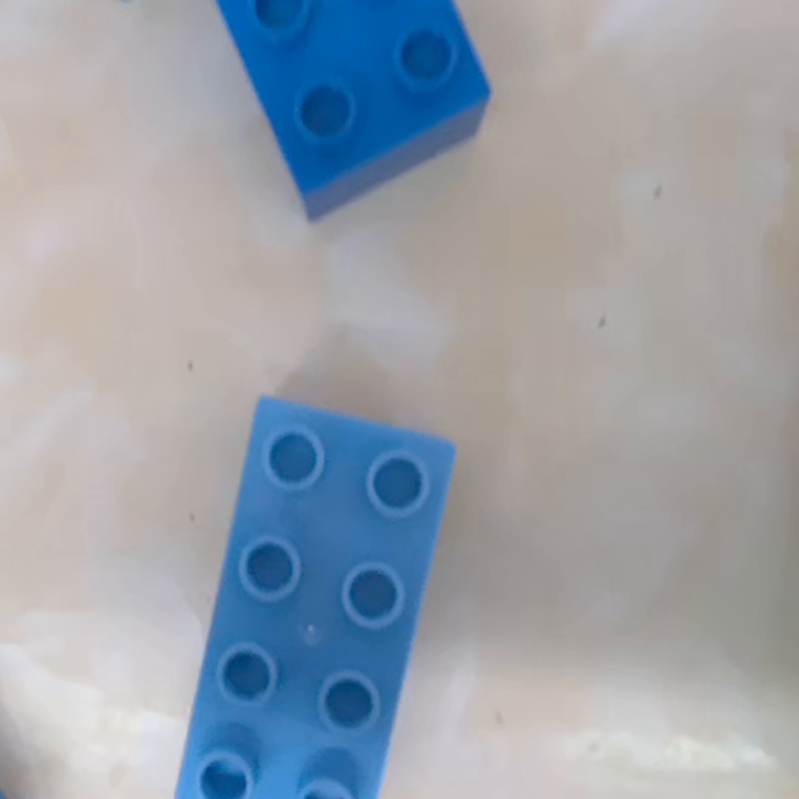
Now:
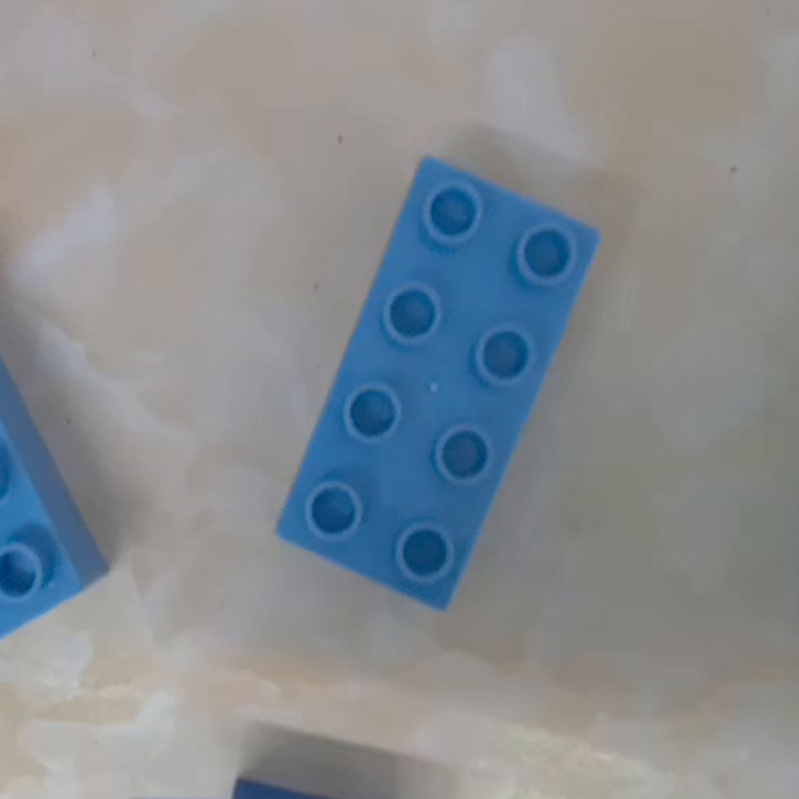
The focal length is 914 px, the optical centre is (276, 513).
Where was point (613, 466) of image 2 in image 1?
[528, 651]
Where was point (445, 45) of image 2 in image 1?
[280, 252]
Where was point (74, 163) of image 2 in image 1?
out of view
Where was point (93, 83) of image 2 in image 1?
out of view
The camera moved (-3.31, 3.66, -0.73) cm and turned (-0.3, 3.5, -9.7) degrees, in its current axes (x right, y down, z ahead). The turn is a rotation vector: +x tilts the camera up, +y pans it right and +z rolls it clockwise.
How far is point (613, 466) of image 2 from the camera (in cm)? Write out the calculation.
In image 1: (528, 651)
Lens distortion: small, but non-square pixels can throw off triangulation
Depth by eye ≈ 17.2 cm
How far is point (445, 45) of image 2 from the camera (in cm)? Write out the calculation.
In image 1: (280, 252)
Lens distortion: small, but non-square pixels can throw off triangulation
Depth by eye ≈ 16.9 cm
